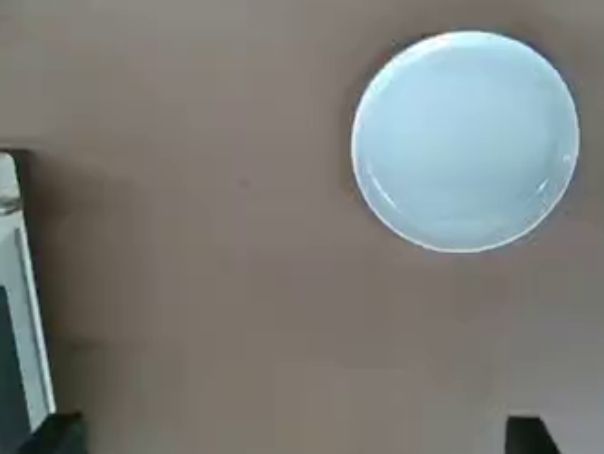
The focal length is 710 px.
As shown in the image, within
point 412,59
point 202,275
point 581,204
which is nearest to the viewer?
point 412,59

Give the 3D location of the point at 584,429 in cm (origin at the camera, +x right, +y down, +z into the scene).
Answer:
(27.2, 19.5, 67.7)

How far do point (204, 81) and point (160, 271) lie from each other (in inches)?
7.04

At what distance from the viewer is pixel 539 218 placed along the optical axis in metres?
0.593

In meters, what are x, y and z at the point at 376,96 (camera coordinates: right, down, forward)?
(0.060, -0.107, 0.572)

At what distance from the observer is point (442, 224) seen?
60.7 cm

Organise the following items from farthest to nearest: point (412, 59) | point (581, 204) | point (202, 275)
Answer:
point (202, 275) → point (581, 204) → point (412, 59)

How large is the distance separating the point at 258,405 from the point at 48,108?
1.093 feet

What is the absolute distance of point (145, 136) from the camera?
2.000ft

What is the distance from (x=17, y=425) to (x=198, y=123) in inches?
11.35

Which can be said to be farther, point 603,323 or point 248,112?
point 603,323

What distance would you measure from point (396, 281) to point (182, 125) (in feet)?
0.761

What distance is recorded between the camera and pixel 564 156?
57.7 centimetres

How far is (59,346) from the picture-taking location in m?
0.686

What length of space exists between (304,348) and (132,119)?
10.17 inches

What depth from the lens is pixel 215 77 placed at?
0.588 meters

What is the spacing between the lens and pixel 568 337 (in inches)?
25.40

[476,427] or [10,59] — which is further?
[476,427]

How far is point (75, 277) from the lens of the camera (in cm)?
66.0

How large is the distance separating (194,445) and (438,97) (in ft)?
1.349

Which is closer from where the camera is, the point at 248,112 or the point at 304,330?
the point at 248,112

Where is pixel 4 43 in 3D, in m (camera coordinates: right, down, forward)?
(-0.245, -0.153, 0.591)

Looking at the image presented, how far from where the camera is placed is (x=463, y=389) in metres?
0.671
